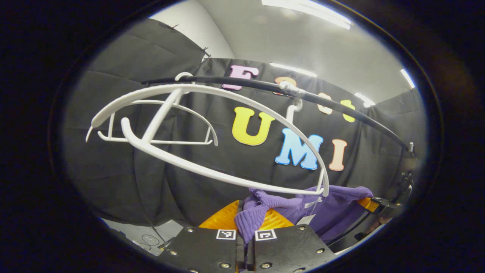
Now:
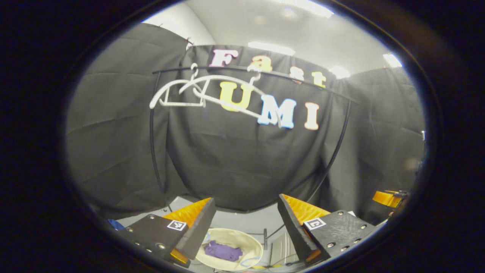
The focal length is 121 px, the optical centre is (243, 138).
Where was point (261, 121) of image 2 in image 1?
[279, 160]
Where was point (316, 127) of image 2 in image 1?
[341, 168]
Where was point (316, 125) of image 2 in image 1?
[342, 165]
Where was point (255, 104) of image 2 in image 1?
[275, 138]
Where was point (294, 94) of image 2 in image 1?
[321, 127]
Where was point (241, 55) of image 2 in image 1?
[261, 73]
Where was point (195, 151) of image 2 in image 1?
[194, 185]
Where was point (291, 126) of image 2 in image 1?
[314, 167]
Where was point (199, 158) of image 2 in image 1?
[198, 194]
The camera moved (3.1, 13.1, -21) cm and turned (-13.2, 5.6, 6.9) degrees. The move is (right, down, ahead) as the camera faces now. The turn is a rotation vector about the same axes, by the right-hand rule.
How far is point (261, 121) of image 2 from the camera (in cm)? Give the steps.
In image 1: (279, 160)
Lens distortion: small
With the camera's turn undone = (279, 160) rotated by (13.2, -5.6, -6.9) degrees = (267, 128)
Disparity in y = 128 − 121 = 7 px, too small to triangulate
Estimated depth ≈ 110.5 cm
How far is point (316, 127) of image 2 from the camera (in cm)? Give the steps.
In image 1: (341, 168)
Lens distortion: too large to triangulate
Estimated depth ≈ 110.8 cm
